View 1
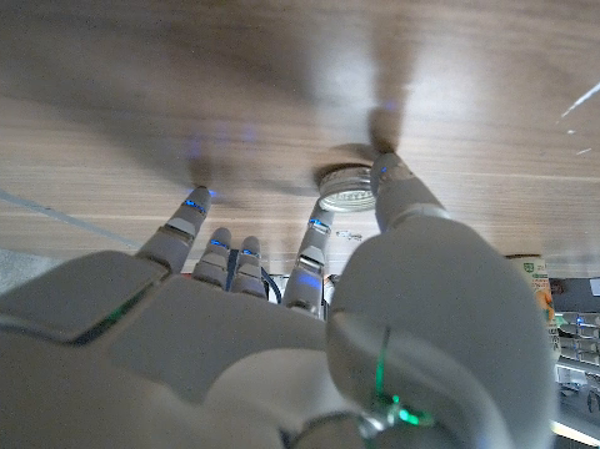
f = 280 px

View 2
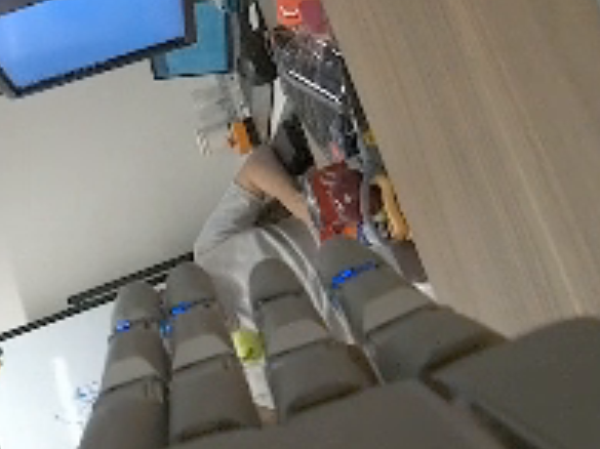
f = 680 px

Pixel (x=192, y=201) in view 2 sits 2260 mm from the camera.
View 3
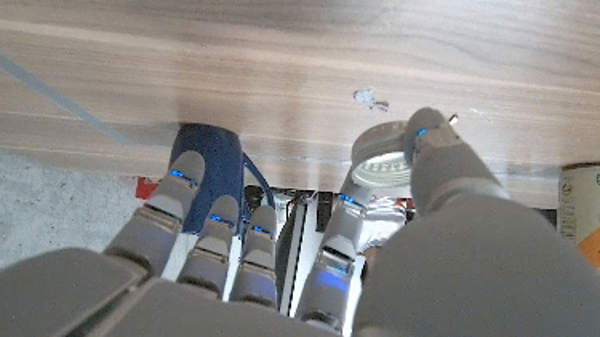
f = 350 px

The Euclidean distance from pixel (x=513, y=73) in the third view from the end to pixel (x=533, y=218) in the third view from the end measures 209 mm.
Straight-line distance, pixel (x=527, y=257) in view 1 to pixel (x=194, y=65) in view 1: 510 mm.
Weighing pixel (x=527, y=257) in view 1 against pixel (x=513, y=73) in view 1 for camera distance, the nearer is pixel (x=513, y=73) in view 1.
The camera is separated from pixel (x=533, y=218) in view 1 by 243 mm.
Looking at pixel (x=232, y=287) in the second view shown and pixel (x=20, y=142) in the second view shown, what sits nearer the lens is pixel (x=232, y=287) in the second view shown.
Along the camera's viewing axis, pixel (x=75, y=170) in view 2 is 2226 mm out.
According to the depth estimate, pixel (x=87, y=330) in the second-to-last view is 1956 mm from the camera.
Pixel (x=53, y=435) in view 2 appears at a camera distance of 1904 mm.
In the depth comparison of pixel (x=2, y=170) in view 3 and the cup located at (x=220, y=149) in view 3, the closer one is the cup located at (x=220, y=149) in view 3.
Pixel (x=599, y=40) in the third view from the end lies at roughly 79 mm from the camera.
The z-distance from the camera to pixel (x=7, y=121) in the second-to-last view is 2227 mm.
